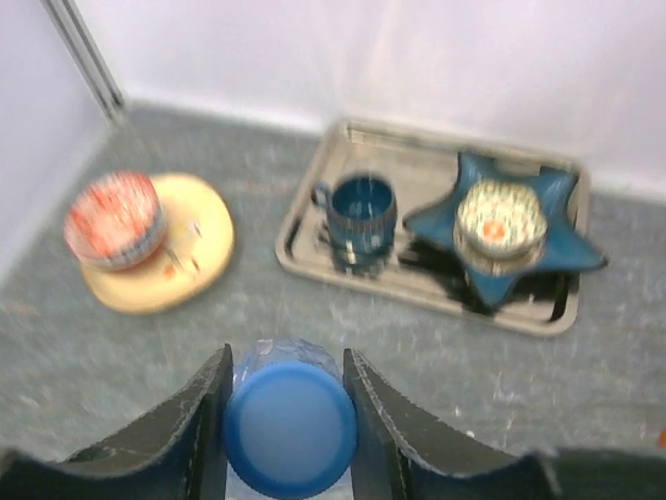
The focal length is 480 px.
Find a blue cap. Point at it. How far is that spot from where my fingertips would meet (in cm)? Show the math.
Where the fingertips would meet: at (289, 361), depth ~ 14.9 cm
Blue cap: at (289, 427), depth ~ 11.5 cm
Ahead = object depth - fingertip depth = 11.5 - 14.9 = -3.4 cm
Right of the fingertips ~ 0.0 cm
Down from the fingertips ~ 1.1 cm
Total distance = sqrt(ahead**2 + right**2 + down**2) = sqrt((-3.4)**2 + 0.0**2 + 1.1**2) = 3.6 cm
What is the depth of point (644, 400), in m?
0.471
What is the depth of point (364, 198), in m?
0.570
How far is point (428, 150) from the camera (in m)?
0.649
